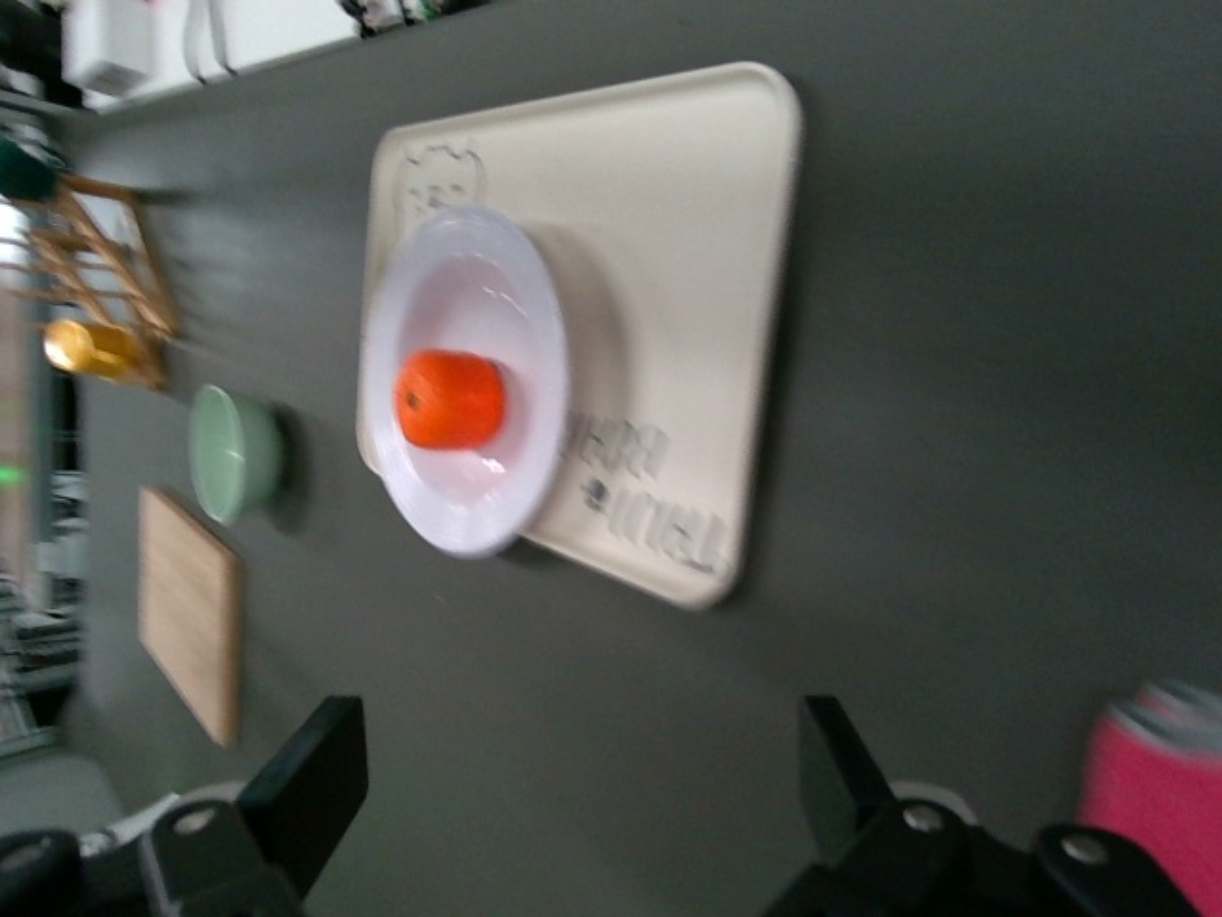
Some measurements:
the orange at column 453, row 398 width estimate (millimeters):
70
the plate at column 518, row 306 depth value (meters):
0.474
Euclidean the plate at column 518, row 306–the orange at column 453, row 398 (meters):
0.073
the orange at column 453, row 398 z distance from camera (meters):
0.456
